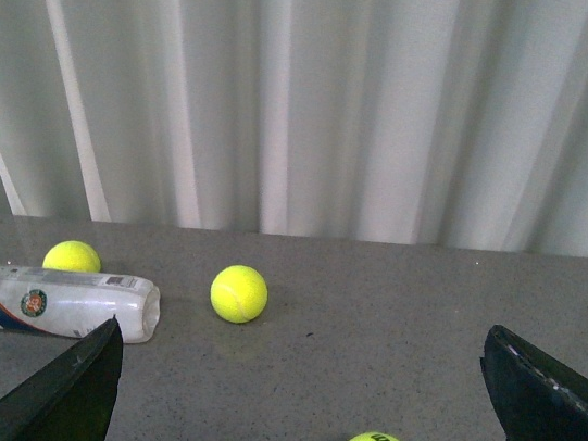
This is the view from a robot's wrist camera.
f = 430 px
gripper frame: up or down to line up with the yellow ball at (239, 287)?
Shift down.
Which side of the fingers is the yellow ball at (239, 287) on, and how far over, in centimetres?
Roughly 3.3 centimetres to the left.
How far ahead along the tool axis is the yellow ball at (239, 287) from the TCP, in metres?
0.331 metres.
